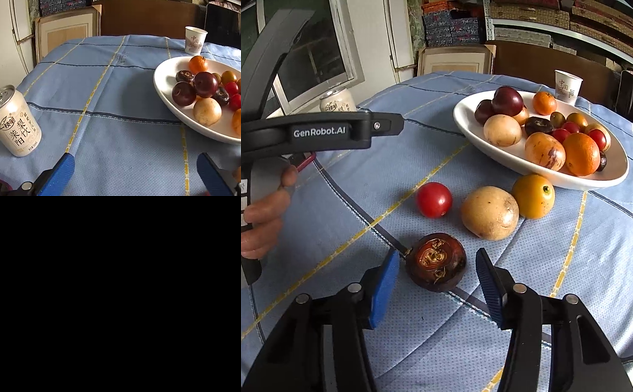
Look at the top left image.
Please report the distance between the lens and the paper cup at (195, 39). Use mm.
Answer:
Around 394 millimeters.
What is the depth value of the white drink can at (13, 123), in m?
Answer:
Maybe 0.147 meters.
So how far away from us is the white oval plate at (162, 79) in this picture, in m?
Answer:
Around 0.272 meters.
